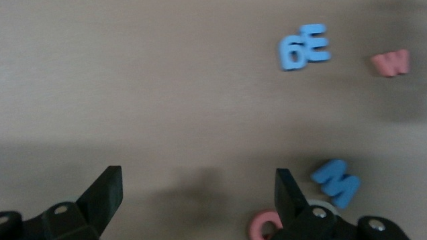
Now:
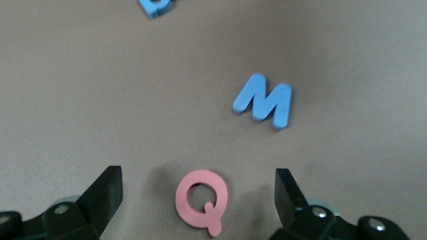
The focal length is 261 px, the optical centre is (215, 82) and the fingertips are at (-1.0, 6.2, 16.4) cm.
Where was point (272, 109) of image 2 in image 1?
[340, 192]
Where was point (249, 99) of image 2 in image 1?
[328, 177]
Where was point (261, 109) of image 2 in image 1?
[332, 188]
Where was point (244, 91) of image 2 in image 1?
[326, 170]
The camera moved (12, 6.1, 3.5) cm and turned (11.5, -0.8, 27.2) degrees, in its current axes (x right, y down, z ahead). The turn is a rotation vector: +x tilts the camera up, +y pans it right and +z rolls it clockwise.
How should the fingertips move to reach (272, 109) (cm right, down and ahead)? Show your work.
Same point in image 1: (340, 192)
Lens distortion: small
Without the rotation = (340, 192) rotated by (-11.5, 0.8, -27.2) degrees = (408, 178)
Shift in x = 408 - 272 = 136 px
Pixels from centre = 408 - 215 = 193 px
Depth = (focal length * move right - pixels from centre * move ahead) / shift = (261 * 12 - 193 * 3.5) / 136 = (3132 - 675.5) / 136 = 2456.5 / 136 = 18.1 cm
Right of the camera = (x - centre x) * depth / focal length = (272 - 215) * 18.1 / 261 = 4.0 cm
Down from the camera = (y - centre y) * depth / focal length = (109 - 82) * 18.1 / 261 = 1.9 cm
Offset = (right, down, depth) - fingertips = (4.0, 1.9, 18.1) - (-1.0, 6.2, 16.4) = (5.0, -4.3, 1.7) cm
Would closing now pinch that exact spot? no
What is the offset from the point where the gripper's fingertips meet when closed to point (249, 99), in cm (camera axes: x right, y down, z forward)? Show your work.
Same point in image 1: (328, 177)
Lens distortion: small
Without the rotation = (328, 177) rotated by (-11.5, 0.8, -27.2) degrees = (387, 169)
Shift in x = 387 - 249 = 138 px
Pixels from centre = 387 - 215 = 172 px
Depth = (focal length * move right - pixels from centre * move ahead) / shift = (261 * 12 - 172 * 3.5) / 138 = (3132 - 602) / 138 = 2530 / 138 = 18.3 cm
Right of the camera = (x - centre x) * depth / focal length = (249 - 215) * 18.3 / 261 = 2.4 cm
Down from the camera = (y - centre y) * depth / focal length = (99 - 82) * 18.3 / 261 = 1.2 cm
Offset = (right, down, depth) - fingertips = (2.4, 1.2, 18.3) - (-1.0, 6.2, 16.4) = (3.4, -5.0, 1.9) cm
Would closing now pinch that exact spot? no
